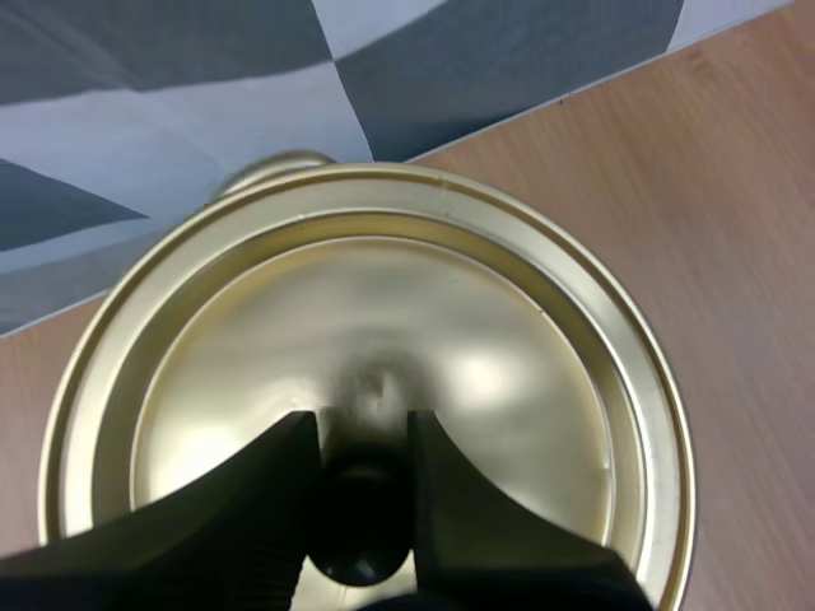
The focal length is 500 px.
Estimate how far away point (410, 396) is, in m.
0.149
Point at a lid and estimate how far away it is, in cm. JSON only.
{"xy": [375, 292], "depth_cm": 15.3}
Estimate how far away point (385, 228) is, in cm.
15.2
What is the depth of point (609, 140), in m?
0.250
